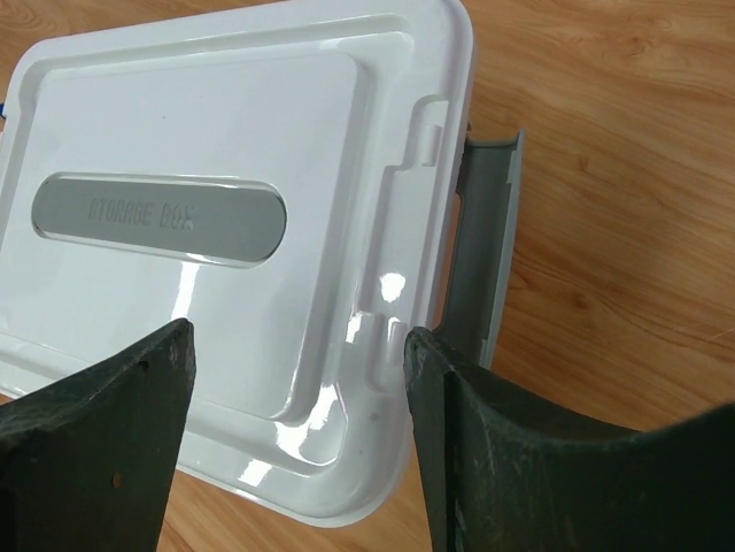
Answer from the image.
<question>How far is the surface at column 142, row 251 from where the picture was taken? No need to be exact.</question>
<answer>I'd say 22 cm.</answer>
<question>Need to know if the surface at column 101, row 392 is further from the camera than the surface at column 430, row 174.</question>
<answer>No</answer>
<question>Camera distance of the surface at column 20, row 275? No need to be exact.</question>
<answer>The surface at column 20, row 275 sits about 25 cm away.</answer>
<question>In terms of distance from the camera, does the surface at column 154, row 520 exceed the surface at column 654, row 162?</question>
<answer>No</answer>
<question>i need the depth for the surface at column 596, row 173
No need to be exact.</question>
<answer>About 31 cm.</answer>
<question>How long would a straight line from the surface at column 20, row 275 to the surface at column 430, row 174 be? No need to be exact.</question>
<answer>Just about 23 cm.</answer>
